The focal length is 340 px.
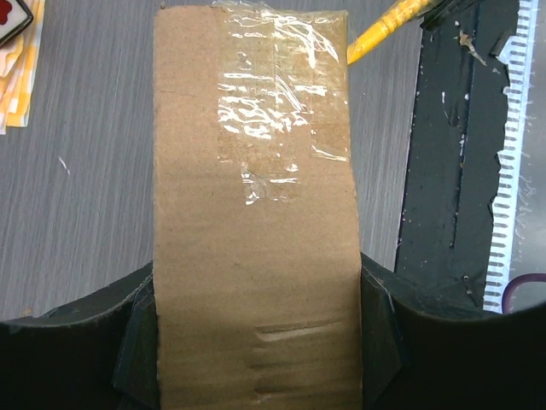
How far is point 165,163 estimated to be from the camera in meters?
0.094

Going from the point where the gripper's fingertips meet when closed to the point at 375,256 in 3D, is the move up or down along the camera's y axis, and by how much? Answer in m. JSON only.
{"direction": "down", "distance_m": 0.036}

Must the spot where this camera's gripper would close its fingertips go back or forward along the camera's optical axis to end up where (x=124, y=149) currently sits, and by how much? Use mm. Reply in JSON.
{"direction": "forward", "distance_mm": 215}

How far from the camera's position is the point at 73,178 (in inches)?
14.23

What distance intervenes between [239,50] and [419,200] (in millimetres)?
323

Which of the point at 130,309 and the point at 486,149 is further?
the point at 486,149

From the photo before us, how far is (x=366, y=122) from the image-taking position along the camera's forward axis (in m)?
0.374

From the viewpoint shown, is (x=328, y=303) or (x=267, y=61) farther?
(x=267, y=61)

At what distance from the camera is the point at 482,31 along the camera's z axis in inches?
14.98

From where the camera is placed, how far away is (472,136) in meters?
0.374

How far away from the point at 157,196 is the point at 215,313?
0.039 metres

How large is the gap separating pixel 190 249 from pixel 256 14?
0.075m

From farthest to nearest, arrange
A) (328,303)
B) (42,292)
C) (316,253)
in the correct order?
(42,292), (316,253), (328,303)

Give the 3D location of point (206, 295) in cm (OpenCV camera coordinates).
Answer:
(-1.7, 2.3, 8.5)

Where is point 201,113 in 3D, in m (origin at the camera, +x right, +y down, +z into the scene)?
(-0.021, -0.027, 0.097)

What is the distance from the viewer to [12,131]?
36.1 centimetres

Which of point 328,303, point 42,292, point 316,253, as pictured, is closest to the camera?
point 328,303

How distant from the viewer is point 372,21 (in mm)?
379

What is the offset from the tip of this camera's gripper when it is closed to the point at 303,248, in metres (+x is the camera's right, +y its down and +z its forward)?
(0.012, -0.006, -0.051)

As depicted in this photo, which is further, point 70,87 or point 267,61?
point 70,87

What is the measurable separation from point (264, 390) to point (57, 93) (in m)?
0.401

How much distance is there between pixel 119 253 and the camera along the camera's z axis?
359mm

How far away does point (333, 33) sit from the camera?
0.352ft

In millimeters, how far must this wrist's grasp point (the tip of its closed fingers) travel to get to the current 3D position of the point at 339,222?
54

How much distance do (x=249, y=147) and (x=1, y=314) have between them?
1.323 feet

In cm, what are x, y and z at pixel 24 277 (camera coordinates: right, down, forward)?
(-26.8, 7.5, 35.5)

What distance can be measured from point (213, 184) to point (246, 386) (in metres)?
0.052
